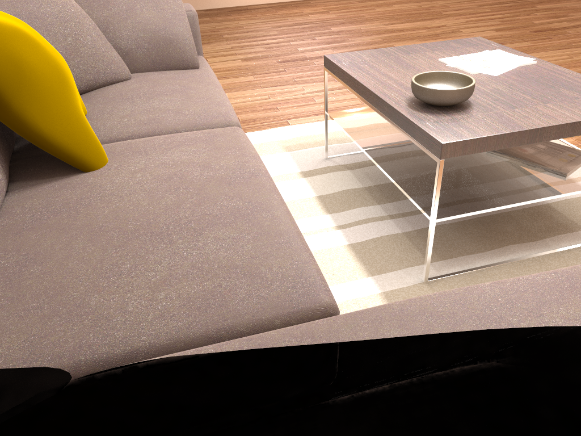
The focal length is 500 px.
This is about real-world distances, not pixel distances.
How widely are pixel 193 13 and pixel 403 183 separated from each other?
141 cm

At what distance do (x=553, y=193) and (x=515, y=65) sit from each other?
0.65 m

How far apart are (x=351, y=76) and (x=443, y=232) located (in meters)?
0.76

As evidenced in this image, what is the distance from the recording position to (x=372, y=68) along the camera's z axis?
2.21 metres

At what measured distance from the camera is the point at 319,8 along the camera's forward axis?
6.43m

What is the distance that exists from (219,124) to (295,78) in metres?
2.35

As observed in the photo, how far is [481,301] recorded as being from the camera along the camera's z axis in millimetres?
943

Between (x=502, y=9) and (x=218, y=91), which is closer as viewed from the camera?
(x=218, y=91)

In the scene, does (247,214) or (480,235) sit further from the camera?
(480,235)

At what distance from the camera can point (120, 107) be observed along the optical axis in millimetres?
1897

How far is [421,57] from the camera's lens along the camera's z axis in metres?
2.33

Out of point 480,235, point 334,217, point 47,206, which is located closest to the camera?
point 47,206

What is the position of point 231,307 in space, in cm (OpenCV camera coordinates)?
(-11, 17, 96)

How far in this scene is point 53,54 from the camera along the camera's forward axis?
4.90 feet

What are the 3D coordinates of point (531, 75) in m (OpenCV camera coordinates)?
(0.98, -0.58, 2.04)

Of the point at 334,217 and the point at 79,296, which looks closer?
the point at 79,296

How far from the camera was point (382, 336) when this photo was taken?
870 millimetres

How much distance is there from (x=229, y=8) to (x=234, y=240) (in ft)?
20.5

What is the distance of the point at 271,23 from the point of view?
18.9ft

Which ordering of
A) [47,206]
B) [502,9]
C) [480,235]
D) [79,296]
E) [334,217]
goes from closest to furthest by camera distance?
1. [79,296]
2. [47,206]
3. [480,235]
4. [334,217]
5. [502,9]

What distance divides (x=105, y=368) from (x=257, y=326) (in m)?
0.28

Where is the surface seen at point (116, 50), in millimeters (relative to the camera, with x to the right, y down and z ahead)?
(-748, -719, 2158)

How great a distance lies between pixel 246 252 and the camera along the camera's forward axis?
1097 millimetres
